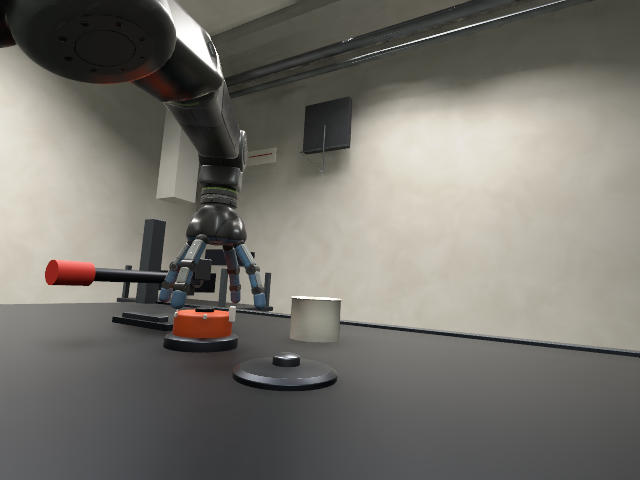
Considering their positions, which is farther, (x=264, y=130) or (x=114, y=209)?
(x=264, y=130)

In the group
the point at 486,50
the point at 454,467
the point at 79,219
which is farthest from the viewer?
the point at 79,219

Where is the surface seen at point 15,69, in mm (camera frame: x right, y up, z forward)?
(-2734, 1531, 3205)

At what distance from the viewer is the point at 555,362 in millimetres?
631

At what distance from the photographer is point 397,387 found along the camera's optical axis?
0.415m

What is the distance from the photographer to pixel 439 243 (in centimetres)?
333.8

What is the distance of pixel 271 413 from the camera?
0.311 metres

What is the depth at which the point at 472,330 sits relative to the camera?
3104 millimetres

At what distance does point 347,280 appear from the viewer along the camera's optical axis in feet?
12.262

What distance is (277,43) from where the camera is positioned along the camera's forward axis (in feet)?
13.173

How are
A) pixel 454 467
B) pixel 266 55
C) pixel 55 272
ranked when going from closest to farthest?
pixel 454 467, pixel 55 272, pixel 266 55

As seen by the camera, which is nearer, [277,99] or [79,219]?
[79,219]

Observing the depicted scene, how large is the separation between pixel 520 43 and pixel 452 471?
13.025 feet

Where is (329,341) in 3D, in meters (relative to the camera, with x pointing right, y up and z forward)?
(0.019, -0.205, 0.720)

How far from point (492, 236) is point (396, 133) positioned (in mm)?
1411

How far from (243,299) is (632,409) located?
4223 mm

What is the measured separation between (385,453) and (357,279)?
346.5 centimetres

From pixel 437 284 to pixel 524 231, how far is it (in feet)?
2.793

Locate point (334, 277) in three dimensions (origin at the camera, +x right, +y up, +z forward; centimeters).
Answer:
(15.5, -40.1, 381.5)

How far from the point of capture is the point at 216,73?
353 mm

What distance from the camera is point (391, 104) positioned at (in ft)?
12.366

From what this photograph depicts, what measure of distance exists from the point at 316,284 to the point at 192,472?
12.192 ft

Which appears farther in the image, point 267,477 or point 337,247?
point 337,247
